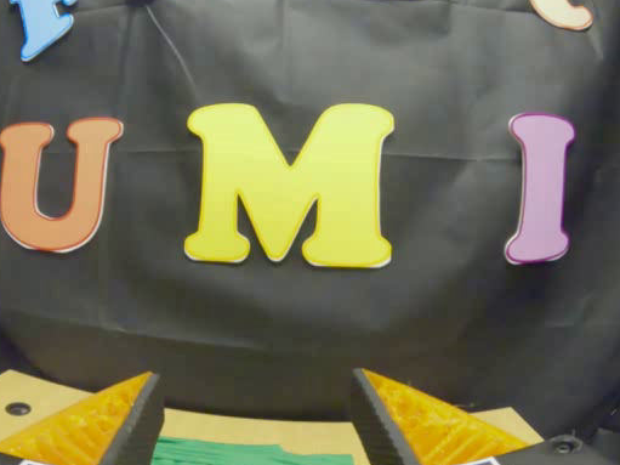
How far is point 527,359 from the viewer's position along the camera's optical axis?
0.686 meters

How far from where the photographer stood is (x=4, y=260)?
63.2 cm

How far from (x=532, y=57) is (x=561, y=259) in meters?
0.476

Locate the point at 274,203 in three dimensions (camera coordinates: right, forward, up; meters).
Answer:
(-0.059, 0.654, 0.055)

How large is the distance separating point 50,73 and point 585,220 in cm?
117.2

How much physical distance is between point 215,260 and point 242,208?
0.112m

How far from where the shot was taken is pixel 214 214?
653 mm

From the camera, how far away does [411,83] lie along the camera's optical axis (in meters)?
0.667

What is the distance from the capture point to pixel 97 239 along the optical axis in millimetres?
642

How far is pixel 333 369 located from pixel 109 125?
2.174 ft

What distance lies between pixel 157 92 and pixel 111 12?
0.912 ft

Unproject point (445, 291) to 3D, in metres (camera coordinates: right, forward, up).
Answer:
(0.245, 0.663, -0.120)

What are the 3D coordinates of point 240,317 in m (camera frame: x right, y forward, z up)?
(-0.117, 0.657, -0.169)

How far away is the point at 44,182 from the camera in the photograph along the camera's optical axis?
0.635 meters

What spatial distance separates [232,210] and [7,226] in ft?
1.611

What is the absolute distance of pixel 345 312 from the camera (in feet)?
2.170

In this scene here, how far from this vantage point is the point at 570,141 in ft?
2.105

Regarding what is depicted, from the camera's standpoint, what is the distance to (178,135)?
0.649 metres
